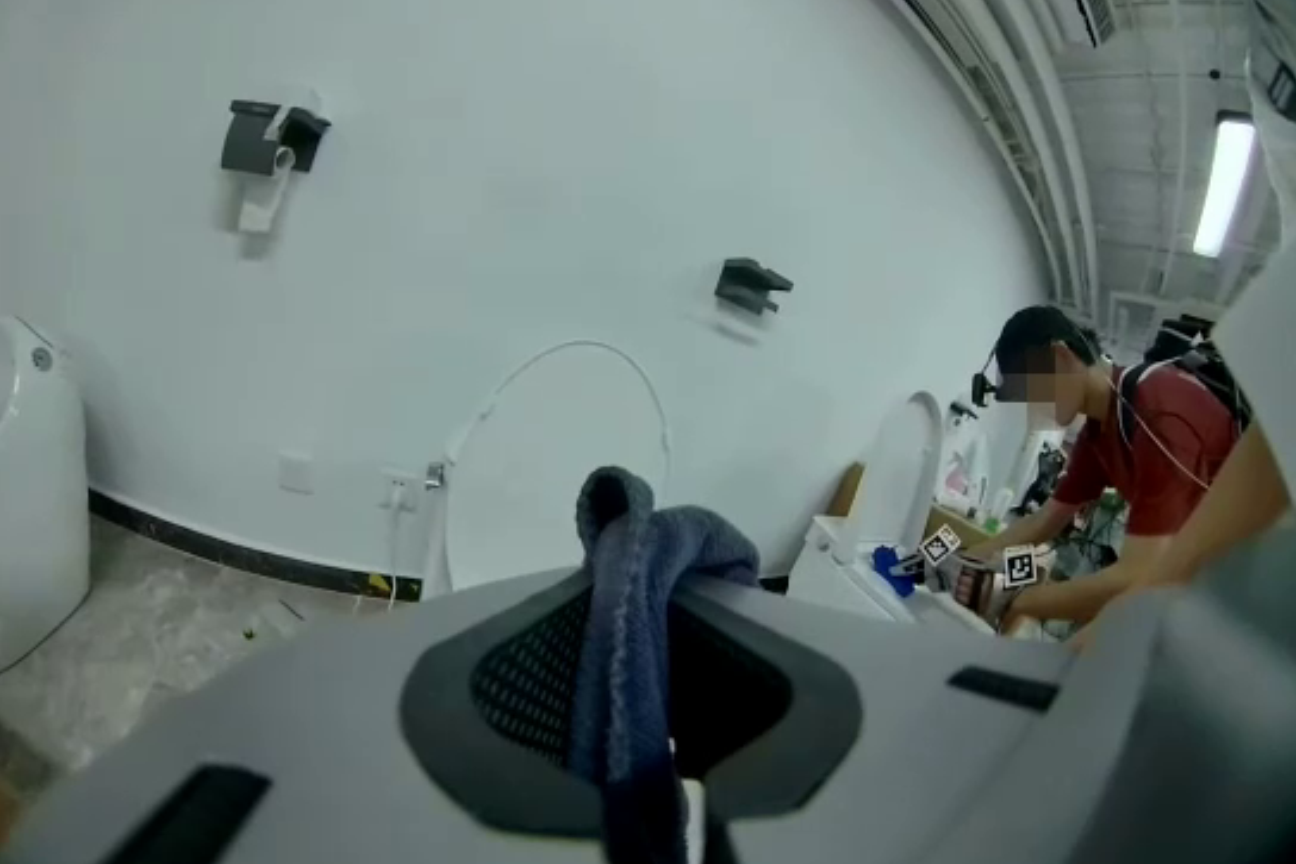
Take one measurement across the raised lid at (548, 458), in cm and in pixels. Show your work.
True size ≈ 33.3 cm
Edges: (451, 480), (663, 434)
Apparent size = √((663 - 451)² + (480 - 434)²) = 217 px
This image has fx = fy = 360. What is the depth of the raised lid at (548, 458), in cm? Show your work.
Depth = focal length · true size / apparent size = 360 · 33.3 / 217 = 55.2 cm
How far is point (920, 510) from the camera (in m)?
0.975
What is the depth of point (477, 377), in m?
0.745
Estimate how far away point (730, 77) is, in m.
0.743
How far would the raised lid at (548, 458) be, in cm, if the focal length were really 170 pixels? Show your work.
Depth = focal length · true size / apparent size = 170 · 33.3 / 217 = 26.1 cm
